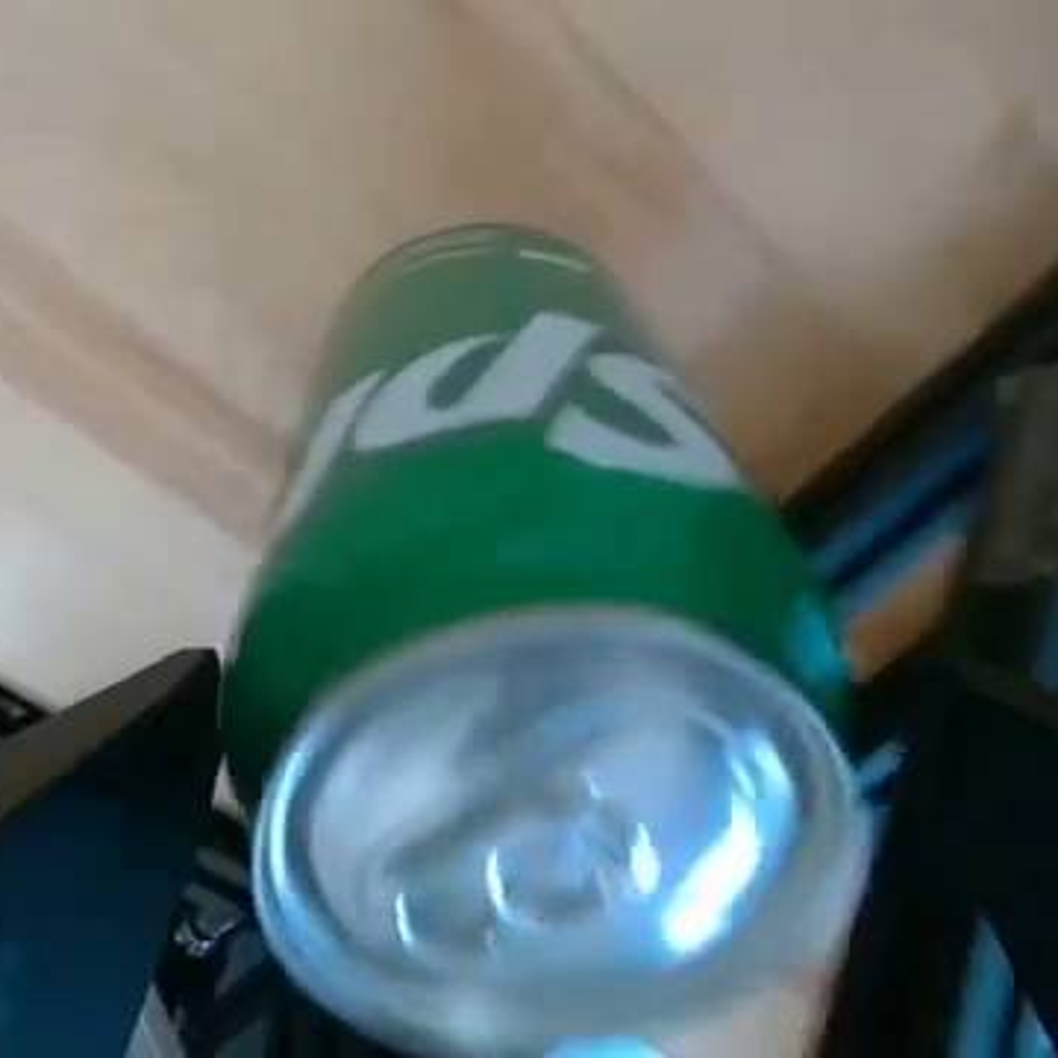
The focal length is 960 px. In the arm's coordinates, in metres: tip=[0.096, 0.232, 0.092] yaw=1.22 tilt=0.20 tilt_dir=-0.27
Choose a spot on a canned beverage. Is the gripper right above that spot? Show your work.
Canned beverage: pixel (533, 695)
Going straight down, the gripper lands at: (588, 691)
Gap right in the picture ≈ -0.008 m
Gap up in the picture ≈ 0.016 m
Picture right, in the arm's axes = (cos(yaw), sin(yaw)) = (cos(1.22), sin(1.22)) = (0.344, 0.939)
Picture up, in the arm's axes = (-sin(yaw), cos(yaw)) = (-0.939, 0.344)
Move = gap right × picture right + gap up × picture up = -0.008 × (0.344, 0.939) + 0.016 × (-0.939, 0.344) = (-0.018, -0.002) m
Goal = tip + move = (0.096, 0.232) + (-0.018, -0.002) = (0.078, 0.230) m
Length of the move = √((-0.018)² + (-0.002)²) = 0.018 m
Lined up (within 0.02 m)? 0.018 < 0.02, so yes
